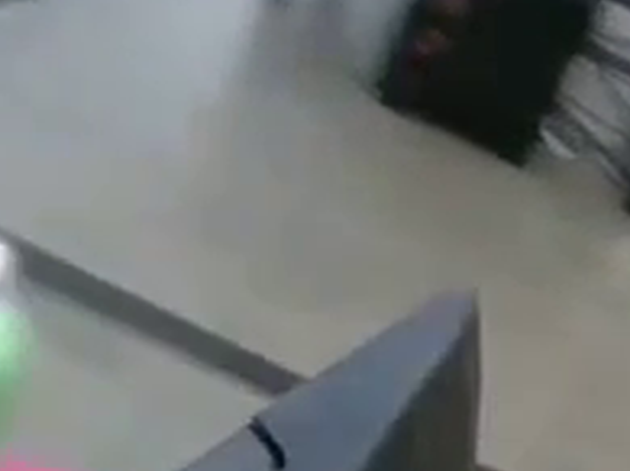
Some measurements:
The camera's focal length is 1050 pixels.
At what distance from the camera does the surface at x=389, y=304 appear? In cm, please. Around 213.1 centimetres.
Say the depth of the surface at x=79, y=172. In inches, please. The camera is 86.1 inches from the surface at x=79, y=172.
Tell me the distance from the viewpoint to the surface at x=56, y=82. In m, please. Depth: 2.435 metres.
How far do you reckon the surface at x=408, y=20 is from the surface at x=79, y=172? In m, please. 0.930 metres
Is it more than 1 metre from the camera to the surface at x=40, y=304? Yes
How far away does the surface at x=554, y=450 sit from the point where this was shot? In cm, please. It's roughly 191.1 centimetres from the lens.
